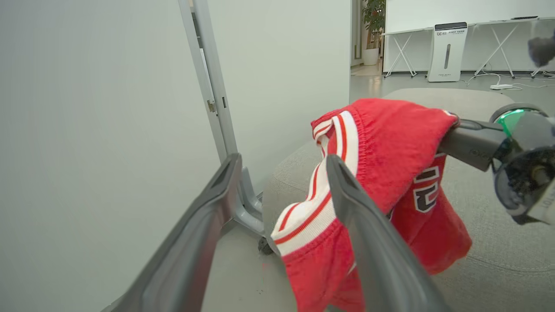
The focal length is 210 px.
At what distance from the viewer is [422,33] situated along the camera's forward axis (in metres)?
2.92

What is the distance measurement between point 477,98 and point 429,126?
0.93m

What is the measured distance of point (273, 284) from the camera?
601 millimetres

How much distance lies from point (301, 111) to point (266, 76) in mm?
274

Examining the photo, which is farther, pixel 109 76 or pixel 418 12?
pixel 418 12

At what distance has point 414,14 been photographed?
2.90m

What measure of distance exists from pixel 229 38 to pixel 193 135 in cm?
32.0

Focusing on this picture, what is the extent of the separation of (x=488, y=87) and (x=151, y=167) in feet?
10.81

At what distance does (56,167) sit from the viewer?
403mm

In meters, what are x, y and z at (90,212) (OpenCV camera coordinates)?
(-0.420, 0.142, 0.460)

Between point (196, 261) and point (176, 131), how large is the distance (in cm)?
58.2

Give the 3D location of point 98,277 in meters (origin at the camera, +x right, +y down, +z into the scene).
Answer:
(-0.435, 0.312, 0.492)

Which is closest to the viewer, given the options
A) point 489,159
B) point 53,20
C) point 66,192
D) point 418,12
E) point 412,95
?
point 489,159

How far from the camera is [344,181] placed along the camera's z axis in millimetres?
87

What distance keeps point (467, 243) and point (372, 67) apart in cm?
485.4

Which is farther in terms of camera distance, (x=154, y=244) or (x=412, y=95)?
(x=412, y=95)

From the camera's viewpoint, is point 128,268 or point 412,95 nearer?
point 128,268

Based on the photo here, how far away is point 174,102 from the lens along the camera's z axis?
0.56 meters

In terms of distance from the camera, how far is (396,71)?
11.194 feet

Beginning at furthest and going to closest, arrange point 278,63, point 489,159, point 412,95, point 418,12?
point 418,12
point 412,95
point 278,63
point 489,159

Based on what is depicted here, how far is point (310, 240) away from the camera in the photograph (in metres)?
0.14

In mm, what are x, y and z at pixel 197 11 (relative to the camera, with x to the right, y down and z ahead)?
(-215, -376, 564)

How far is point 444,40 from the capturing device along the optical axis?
250.4 cm
